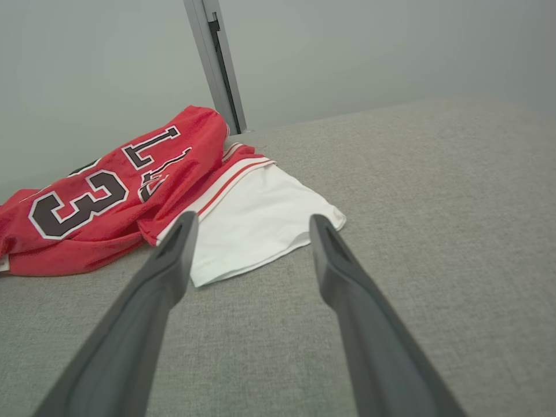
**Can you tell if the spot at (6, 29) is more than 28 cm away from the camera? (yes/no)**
yes

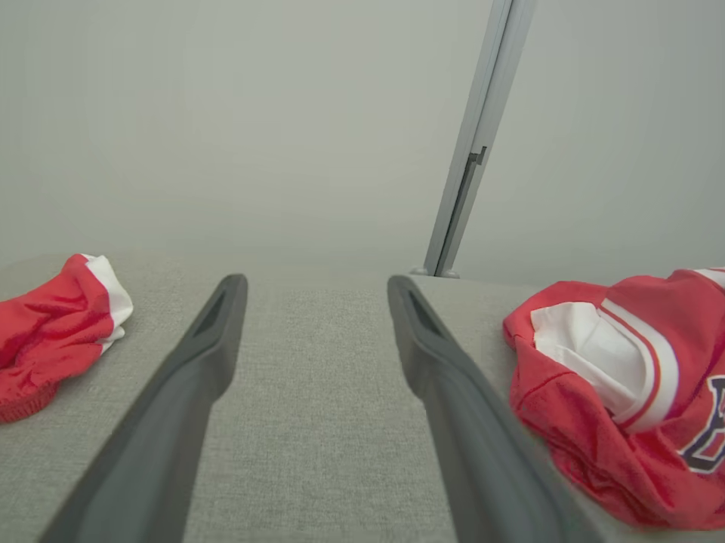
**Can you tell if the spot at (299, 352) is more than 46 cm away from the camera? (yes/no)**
no

